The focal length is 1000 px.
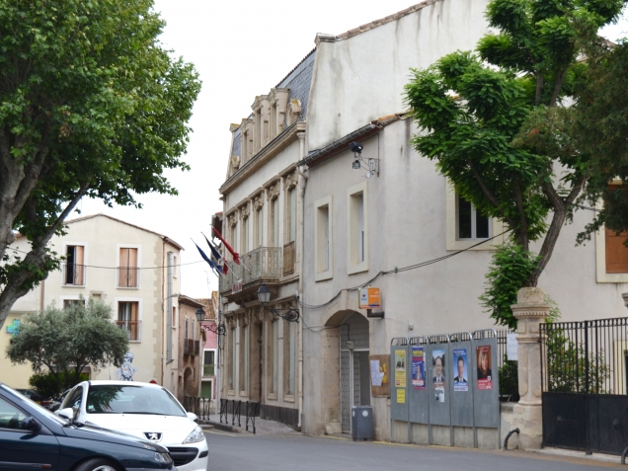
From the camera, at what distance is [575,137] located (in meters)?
15.9

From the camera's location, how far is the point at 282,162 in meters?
34.8

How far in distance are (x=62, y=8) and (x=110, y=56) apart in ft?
6.84

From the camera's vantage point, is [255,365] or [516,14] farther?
[255,365]

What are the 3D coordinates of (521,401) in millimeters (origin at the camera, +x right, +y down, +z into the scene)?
(4020, 3208, 19254)

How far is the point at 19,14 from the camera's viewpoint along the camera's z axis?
19.0 m

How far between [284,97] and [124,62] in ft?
48.5

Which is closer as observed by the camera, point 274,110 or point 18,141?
point 18,141

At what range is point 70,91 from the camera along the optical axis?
20.3 m

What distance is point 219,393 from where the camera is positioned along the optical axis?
4450 centimetres

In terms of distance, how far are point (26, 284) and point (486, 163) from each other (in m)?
11.1

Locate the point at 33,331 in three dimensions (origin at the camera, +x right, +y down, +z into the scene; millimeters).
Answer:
(-14560, 4965, 51900)

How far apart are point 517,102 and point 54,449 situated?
1478cm

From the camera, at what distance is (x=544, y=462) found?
53.8 feet

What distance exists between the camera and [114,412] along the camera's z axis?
45.4 feet

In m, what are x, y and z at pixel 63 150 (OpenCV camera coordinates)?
(-5.45, -1.85, 21.80)

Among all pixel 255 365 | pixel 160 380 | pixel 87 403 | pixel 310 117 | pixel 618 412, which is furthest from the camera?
pixel 160 380

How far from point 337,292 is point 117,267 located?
33.5m

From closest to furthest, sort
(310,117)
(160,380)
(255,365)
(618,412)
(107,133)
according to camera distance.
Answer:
(618,412), (107,133), (310,117), (255,365), (160,380)

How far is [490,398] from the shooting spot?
65.9 ft

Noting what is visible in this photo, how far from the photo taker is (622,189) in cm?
1607

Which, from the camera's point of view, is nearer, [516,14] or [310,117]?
[516,14]

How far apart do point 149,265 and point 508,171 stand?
4213 centimetres
